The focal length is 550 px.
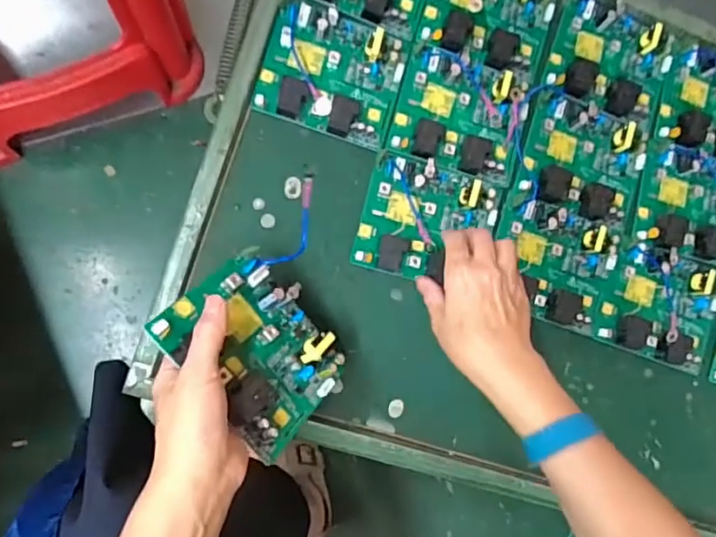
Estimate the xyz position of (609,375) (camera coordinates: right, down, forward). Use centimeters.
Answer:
(26.2, 11.2, 56.7)

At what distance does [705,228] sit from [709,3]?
522 millimetres

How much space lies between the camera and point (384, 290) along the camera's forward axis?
541mm

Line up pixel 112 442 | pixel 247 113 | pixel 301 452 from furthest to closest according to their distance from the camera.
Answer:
pixel 301 452 > pixel 247 113 > pixel 112 442

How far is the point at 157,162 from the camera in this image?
851 millimetres

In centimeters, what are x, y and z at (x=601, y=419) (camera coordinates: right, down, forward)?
(25.5, 15.8, 56.8)

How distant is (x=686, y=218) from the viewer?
592mm

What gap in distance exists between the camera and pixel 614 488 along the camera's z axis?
1.132 feet

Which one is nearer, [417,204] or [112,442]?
[112,442]

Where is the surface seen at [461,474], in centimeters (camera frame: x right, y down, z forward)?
(9.6, 19.2, 50.5)

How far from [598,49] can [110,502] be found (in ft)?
2.040

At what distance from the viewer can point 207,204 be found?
507 mm

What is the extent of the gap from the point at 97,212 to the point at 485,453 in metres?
0.649

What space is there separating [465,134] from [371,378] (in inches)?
10.28

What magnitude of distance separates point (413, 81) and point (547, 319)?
0.277 meters

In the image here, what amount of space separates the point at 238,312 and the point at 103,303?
0.488 meters

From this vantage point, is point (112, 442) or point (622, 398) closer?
point (112, 442)

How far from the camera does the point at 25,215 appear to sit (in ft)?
2.690

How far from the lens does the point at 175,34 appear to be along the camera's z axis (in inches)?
30.54

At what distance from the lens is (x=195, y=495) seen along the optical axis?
31.0cm

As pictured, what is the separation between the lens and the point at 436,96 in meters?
0.564

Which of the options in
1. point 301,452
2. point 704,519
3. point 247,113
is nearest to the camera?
point 247,113

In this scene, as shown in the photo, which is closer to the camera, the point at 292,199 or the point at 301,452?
the point at 292,199
